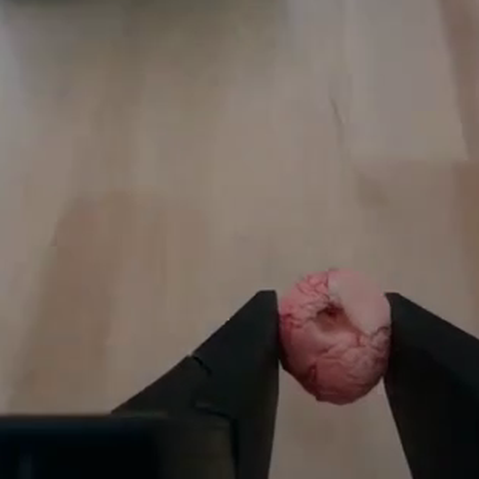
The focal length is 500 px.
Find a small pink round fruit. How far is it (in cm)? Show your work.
Pixel: (334, 334)
Edges: (334, 270), (334, 404)
Size in pixels = 404 − 270 = 134 px
Physical size ≈ 2.5 cm
Distance from the camera = focal length × physical size ÷ size in pixels = 500 × 2.5 ÷ 134 = 9.3 cm
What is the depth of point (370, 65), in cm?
20.4
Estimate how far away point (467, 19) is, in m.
0.222
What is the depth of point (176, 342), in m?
0.140
